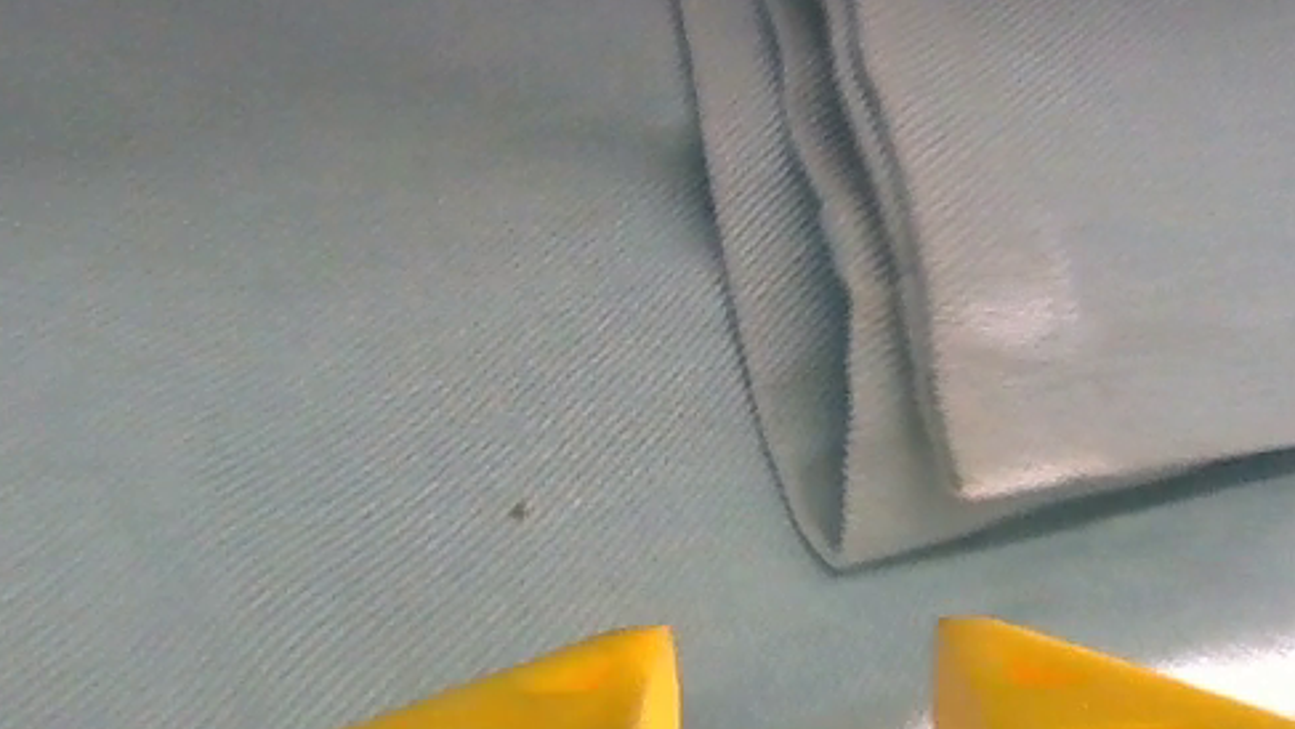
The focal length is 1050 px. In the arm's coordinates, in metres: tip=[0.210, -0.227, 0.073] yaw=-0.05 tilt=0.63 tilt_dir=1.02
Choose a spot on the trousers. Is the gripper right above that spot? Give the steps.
Trousers: pixel (317, 179)
Going straight down, the gripper lands at: (661, 573)
Offset right in the image ~ -0.047 m
Offset up in the image ~ 0.053 m
Image right, in the arm's axes = (cos(yaw), sin(yaw)) = (cos(-0.05), sin(-0.05)) = (0.999, -0.050)
Image up, in the arm's axes = (-sin(yaw), cos(yaw)) = (0.050, 0.999)
Move = offset right * image right + offset up * image up = -0.047 * (0.999, -0.050) + 0.053 * (0.050, 0.999) = (-0.044, 0.055) m
Target = tip + move = (0.210, -0.227) + (-0.044, 0.055) = (0.166, -0.172) m
Length of the move = sqrt((-0.044)**2 + 0.055**2) = 0.070 m
Lined up (within 0.02 m)? 0.070 >= 0.02, so no
